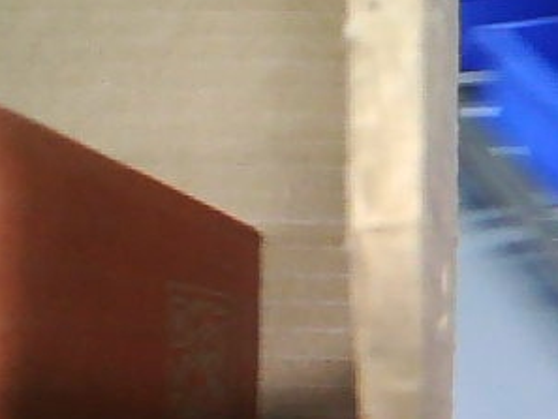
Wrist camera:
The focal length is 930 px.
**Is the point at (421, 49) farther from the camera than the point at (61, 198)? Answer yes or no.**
no

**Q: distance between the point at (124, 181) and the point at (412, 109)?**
85 mm

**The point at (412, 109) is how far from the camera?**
89 mm

